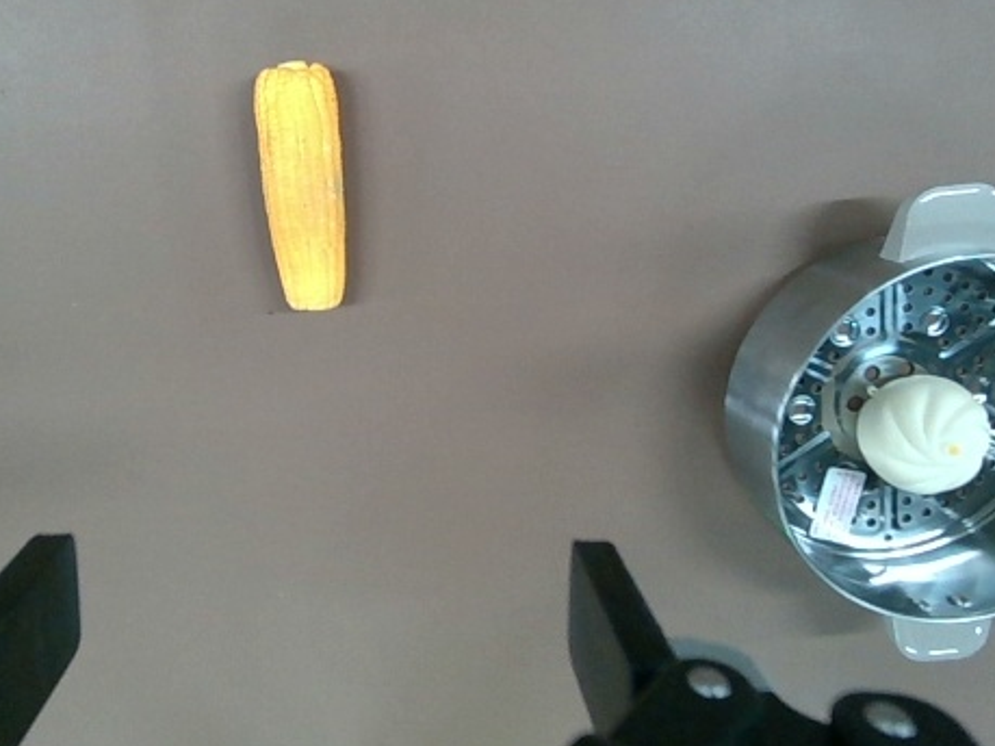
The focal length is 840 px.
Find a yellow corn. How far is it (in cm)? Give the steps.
Pixel: (298, 98)
Edge pixels: (291, 61), (315, 310)
Apparent size = √((315 − 291)² + (310 − 61)²) = 250 px
Actual size ≈ 15.4 cm
Depth = focal length × actual size / apparent size = 840 × 15.4 / 250 = 51.7 cm
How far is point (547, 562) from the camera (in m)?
0.60
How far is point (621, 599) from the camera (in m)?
0.12
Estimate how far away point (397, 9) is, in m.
0.53
